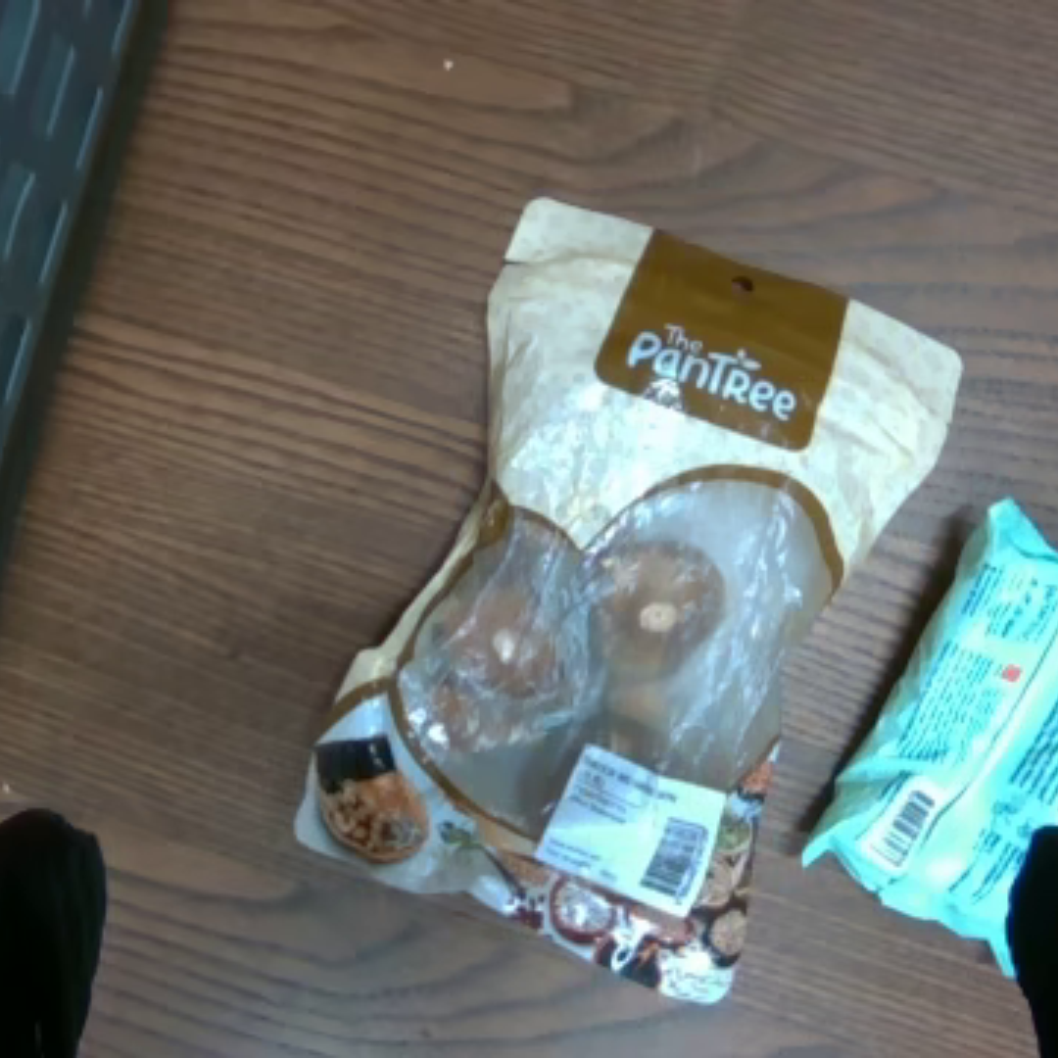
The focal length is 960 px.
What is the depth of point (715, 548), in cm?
28.6
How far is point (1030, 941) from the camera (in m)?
0.093
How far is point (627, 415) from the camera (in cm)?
28.8
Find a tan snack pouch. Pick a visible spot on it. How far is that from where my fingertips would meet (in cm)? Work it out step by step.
Where the fingertips would meet: pixel (537, 869), depth: about 9.5 cm
Tan snack pouch: pixel (539, 768), depth: about 28.3 cm
Ahead = object depth - fingertip depth = 28.3 - 9.5 = 18.8 cm
Right of the fingertips: about -0.1 cm
Down from the fingertips: about 3.6 cm
Straight-line distance = sqrt(ahead^2 + right^2 + down^2) = sqrt(18.8^2 + (-0.1)^2 + 3.6^2) = 19.1 cm
